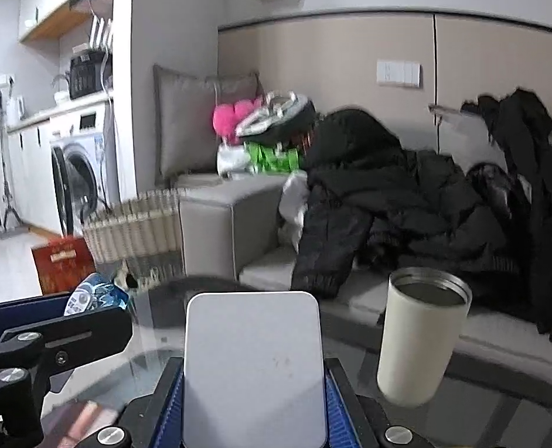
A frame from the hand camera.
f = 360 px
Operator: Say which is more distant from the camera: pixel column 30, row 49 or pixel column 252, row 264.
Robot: pixel column 30, row 49
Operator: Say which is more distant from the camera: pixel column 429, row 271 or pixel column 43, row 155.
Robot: pixel column 43, row 155
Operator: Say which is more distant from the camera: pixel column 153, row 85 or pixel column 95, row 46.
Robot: pixel column 95, row 46
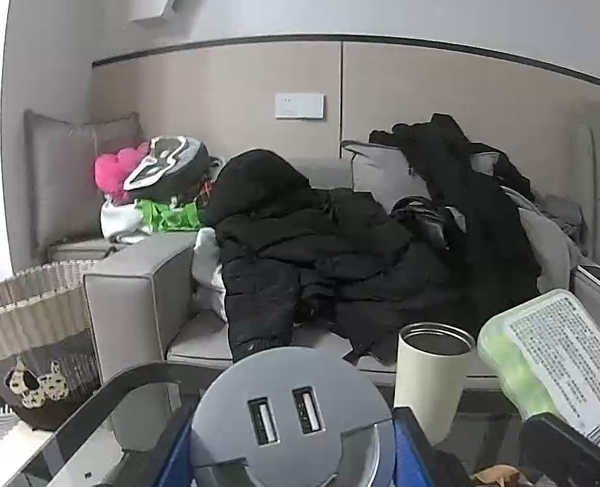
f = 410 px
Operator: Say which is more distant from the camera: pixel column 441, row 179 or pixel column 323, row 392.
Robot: pixel column 441, row 179
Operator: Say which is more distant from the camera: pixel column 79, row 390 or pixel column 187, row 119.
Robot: pixel column 187, row 119
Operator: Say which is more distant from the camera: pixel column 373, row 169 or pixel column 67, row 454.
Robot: pixel column 373, row 169
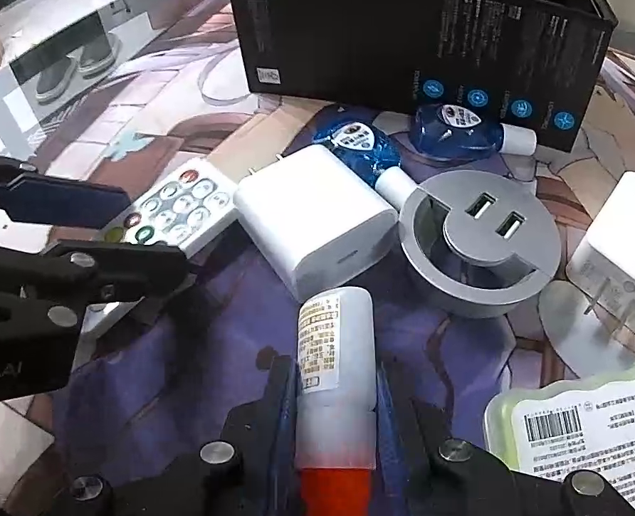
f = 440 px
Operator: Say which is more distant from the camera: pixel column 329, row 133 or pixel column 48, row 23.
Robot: pixel column 48, row 23
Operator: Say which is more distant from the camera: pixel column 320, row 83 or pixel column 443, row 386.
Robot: pixel column 320, row 83
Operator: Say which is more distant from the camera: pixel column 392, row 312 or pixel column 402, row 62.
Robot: pixel column 402, row 62
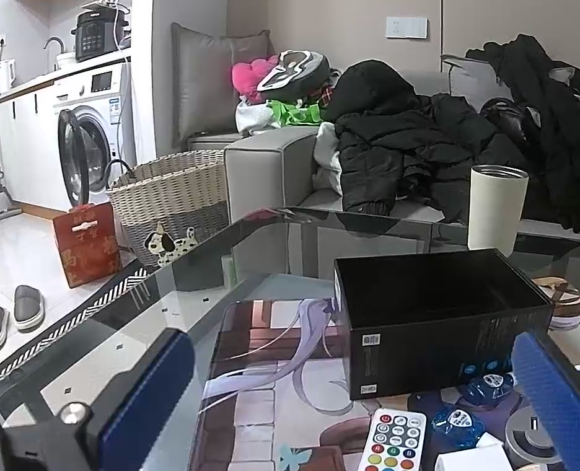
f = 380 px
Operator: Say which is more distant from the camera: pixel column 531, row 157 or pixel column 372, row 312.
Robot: pixel column 531, row 157
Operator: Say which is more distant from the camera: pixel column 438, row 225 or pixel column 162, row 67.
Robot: pixel column 162, row 67
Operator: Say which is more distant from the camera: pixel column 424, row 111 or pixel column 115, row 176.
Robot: pixel column 115, row 176
